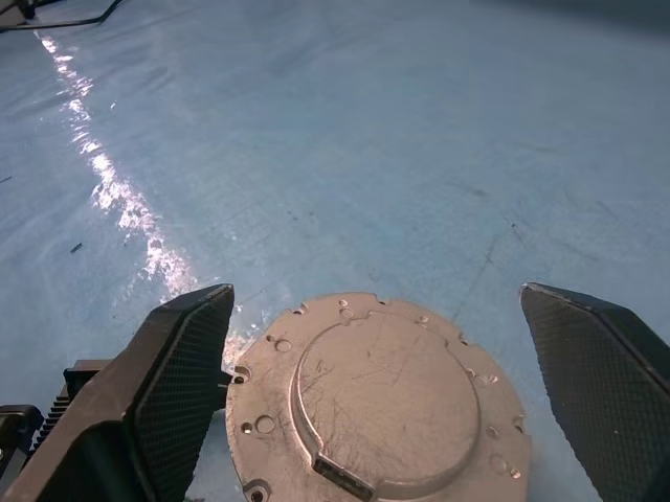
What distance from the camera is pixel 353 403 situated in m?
0.100

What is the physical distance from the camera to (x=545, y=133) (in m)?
0.302

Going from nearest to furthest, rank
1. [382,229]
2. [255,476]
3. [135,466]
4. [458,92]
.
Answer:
[135,466], [255,476], [382,229], [458,92]

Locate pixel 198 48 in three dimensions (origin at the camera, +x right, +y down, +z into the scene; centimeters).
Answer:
(-16.1, -24.5, 49.0)

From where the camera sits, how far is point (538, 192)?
0.862 ft

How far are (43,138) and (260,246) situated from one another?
0.938 feet

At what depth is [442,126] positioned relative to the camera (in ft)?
1.066

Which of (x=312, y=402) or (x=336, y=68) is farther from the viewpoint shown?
(x=336, y=68)

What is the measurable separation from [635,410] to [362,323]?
0.065m

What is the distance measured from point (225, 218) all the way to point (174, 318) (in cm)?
21.5

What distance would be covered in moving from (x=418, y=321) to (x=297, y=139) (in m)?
0.253

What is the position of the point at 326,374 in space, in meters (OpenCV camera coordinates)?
(-0.001, 0.032, 0.108)

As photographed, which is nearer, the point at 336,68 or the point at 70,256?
the point at 70,256

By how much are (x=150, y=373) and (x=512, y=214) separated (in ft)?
0.784

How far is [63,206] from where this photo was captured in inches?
12.31

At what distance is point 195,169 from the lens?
326 mm

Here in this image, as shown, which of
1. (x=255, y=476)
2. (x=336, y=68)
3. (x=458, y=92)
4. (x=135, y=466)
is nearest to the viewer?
(x=135, y=466)

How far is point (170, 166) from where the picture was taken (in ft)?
1.088

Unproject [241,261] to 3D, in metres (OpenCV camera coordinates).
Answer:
(-0.056, 0.007, 0.255)

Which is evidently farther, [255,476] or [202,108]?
[202,108]

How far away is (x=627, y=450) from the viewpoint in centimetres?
6.7

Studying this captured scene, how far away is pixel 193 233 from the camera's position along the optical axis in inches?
10.87

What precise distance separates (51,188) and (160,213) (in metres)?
0.115
